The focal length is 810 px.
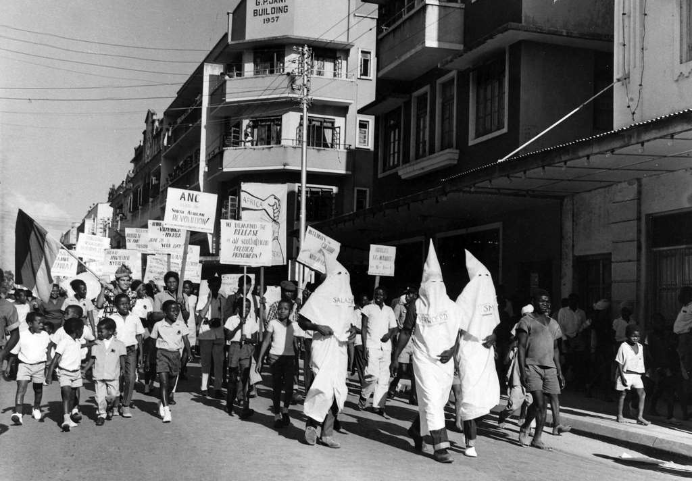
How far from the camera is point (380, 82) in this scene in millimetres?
24594

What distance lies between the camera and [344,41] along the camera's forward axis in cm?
3694

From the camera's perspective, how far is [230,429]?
9.79 meters

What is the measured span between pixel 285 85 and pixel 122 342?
2617cm

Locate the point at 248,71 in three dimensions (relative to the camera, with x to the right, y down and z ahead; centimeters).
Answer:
(-449, -776, 3731)

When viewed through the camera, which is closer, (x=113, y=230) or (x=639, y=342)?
(x=639, y=342)

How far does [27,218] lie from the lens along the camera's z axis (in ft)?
45.4

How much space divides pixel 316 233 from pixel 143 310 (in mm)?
3426

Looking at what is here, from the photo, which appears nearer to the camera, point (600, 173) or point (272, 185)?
point (600, 173)

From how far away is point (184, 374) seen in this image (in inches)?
611

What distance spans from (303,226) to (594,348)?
14.5 metres

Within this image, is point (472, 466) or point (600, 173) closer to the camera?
point (472, 466)

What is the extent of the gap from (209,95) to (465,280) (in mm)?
23454

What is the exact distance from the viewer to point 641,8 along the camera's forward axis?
1438 cm

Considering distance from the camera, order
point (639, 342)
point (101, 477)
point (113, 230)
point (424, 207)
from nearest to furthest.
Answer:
point (101, 477), point (639, 342), point (424, 207), point (113, 230)

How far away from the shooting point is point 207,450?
834 cm

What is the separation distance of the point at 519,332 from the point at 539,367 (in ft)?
1.49

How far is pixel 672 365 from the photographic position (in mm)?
11680

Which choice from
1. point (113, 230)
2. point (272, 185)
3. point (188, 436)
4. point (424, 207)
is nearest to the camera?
point (188, 436)

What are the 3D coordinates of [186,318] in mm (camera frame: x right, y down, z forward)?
(-2684, 1311, 13617)

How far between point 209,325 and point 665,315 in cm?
770

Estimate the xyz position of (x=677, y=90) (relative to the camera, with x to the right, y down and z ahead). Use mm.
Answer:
(5497, -2482, 13445)

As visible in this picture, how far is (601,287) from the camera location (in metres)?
15.7
